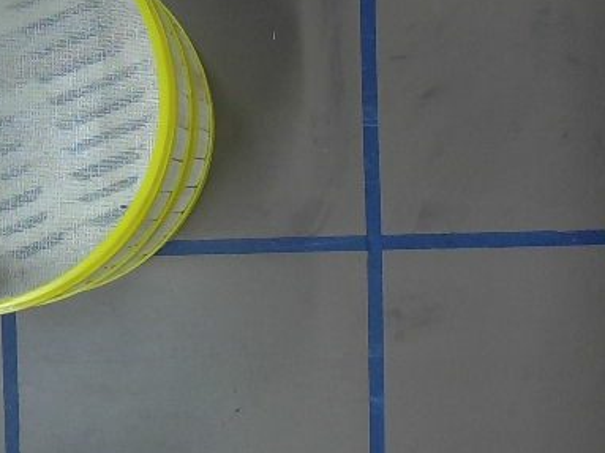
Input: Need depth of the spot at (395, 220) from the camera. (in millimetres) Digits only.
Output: 475
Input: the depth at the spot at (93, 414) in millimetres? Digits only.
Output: 489
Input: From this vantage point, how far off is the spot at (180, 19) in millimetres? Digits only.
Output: 474
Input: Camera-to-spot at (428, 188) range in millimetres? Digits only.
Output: 473
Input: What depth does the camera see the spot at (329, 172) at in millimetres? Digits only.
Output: 475
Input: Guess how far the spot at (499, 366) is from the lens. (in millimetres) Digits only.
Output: 478
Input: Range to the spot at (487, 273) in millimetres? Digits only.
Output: 475
